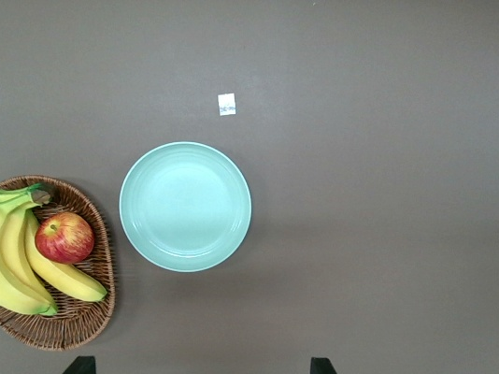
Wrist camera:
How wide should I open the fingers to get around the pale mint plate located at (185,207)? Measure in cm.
19.9 cm.

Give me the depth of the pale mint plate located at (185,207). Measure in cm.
56.5 cm.

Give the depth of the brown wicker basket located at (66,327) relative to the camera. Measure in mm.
593 mm.

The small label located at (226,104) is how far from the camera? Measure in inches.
21.2 in.

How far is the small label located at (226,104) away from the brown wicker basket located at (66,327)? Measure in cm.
44.0 cm.

